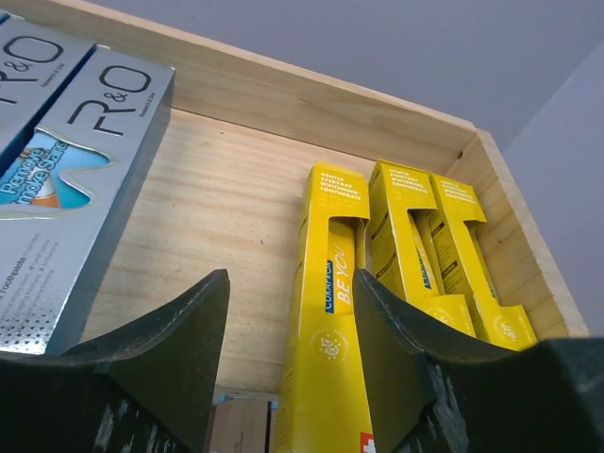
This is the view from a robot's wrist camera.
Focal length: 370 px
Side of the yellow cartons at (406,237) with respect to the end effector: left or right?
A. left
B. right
B.
